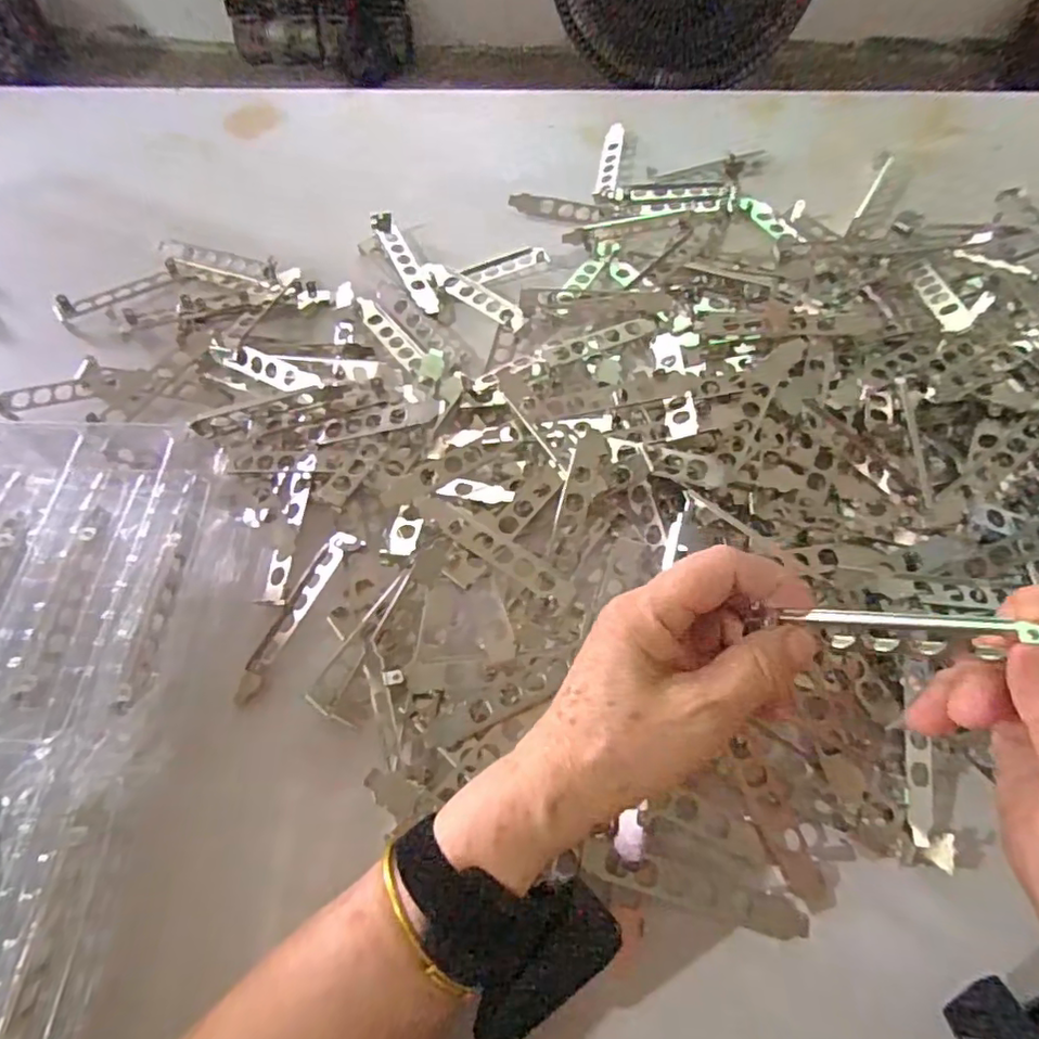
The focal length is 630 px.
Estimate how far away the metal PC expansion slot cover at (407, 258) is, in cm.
54.2
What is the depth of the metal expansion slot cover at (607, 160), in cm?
60.0
